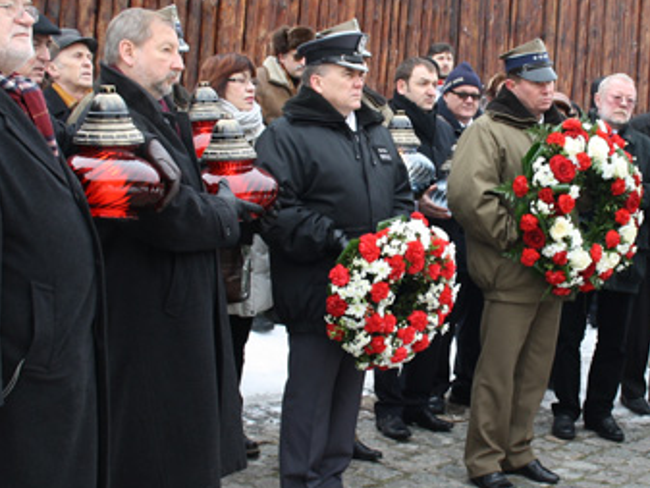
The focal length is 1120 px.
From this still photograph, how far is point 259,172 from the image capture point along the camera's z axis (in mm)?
4670

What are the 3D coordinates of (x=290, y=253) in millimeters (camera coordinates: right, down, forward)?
(-156, 45, 5148)

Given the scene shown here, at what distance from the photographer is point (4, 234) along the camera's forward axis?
3.26 metres

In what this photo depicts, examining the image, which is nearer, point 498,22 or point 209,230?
point 209,230

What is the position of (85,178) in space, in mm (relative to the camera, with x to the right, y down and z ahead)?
(-757, -207, 3666)

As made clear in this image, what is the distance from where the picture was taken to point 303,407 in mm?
5258

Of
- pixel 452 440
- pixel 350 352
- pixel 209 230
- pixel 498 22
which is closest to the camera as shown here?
pixel 209 230

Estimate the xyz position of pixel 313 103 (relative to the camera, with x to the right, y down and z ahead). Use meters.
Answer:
(-0.05, -0.66, 5.32)

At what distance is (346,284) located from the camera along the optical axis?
199 inches

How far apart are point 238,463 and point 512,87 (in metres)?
2.61

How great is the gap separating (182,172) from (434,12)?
22.3 ft

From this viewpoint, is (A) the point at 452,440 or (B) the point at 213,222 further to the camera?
(A) the point at 452,440

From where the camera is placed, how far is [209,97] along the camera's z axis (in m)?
4.86

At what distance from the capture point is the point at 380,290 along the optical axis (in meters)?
5.03

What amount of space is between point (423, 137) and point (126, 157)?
367cm

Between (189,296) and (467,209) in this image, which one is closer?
(189,296)

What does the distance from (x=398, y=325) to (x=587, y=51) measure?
8130 mm

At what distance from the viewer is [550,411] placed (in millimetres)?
7513

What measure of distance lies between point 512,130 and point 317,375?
5.51 ft

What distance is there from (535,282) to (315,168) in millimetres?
1359

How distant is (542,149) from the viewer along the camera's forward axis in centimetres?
557

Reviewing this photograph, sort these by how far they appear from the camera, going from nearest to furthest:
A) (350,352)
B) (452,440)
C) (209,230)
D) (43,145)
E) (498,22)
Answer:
(43,145), (209,230), (350,352), (452,440), (498,22)

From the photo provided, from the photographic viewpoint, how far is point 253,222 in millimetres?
4921
